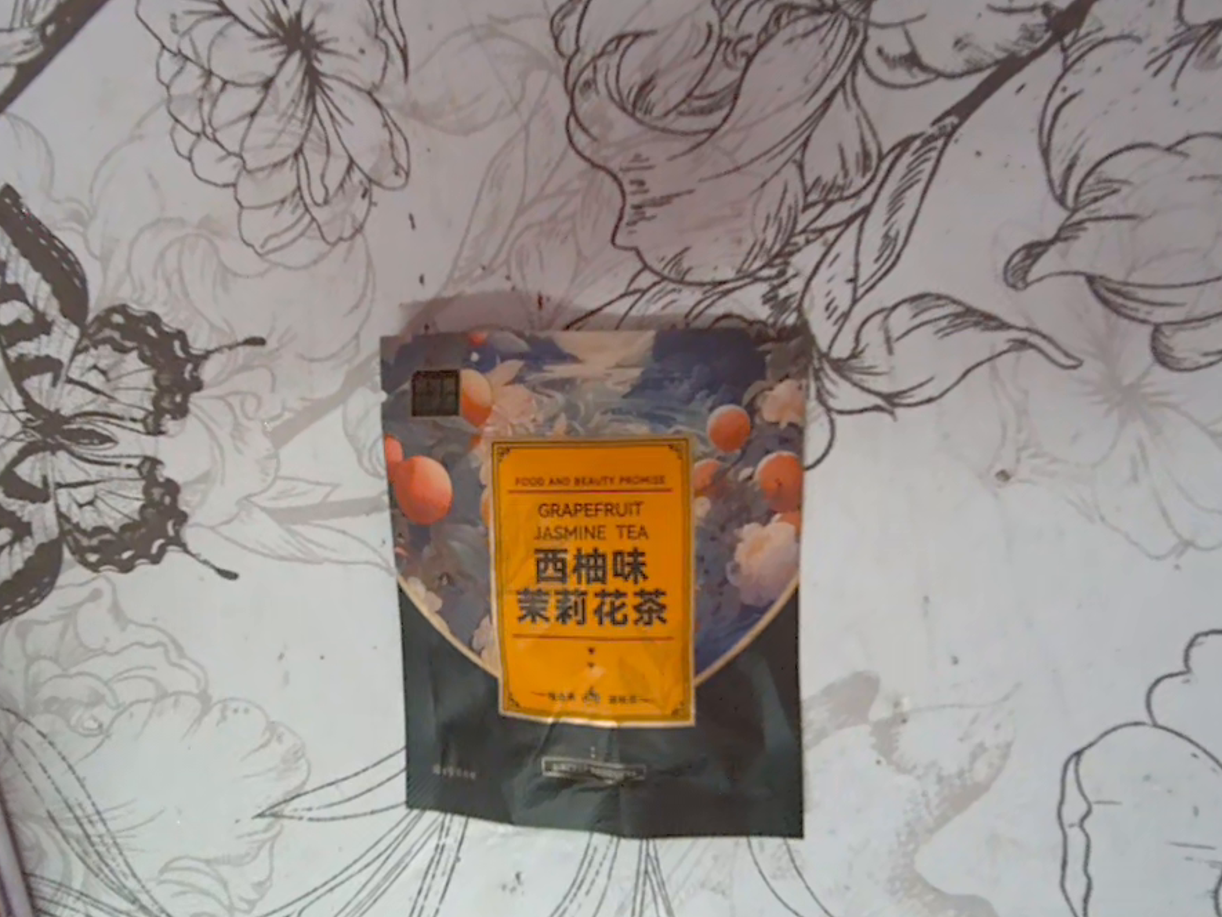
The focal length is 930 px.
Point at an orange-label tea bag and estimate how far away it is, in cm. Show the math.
Position in the image: (588, 500)
Edges: (493, 584), (692, 581)
Size in the image = sqrt((692 - 493)**2 + (584 - 581)**2) = 199 px
Real size ~ 3.7 cm
Depth = focal length * real size / size in the image = 930 * 3.7 / 199 = 17.3 cm
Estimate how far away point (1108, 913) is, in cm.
17.0
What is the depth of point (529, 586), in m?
0.176
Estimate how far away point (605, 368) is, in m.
0.176
